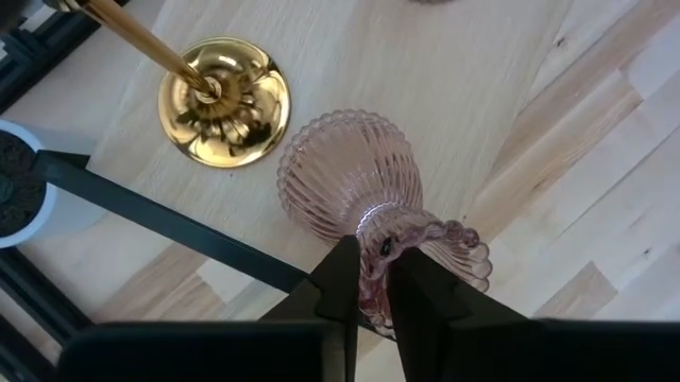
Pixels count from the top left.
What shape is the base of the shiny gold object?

Round, like a disc.

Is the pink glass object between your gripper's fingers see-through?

Yes, the pink glass is see-through.

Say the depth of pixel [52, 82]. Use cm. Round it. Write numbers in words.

thirty-one centimetres

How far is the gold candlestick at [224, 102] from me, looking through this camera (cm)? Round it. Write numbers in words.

eighteen centimetres

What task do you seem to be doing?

You seem to be grasping a pink glass object to pick it up or set it down.

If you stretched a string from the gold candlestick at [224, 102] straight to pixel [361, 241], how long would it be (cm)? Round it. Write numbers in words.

twelve centimetres

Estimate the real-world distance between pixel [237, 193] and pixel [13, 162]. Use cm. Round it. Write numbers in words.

eighteen centimetres

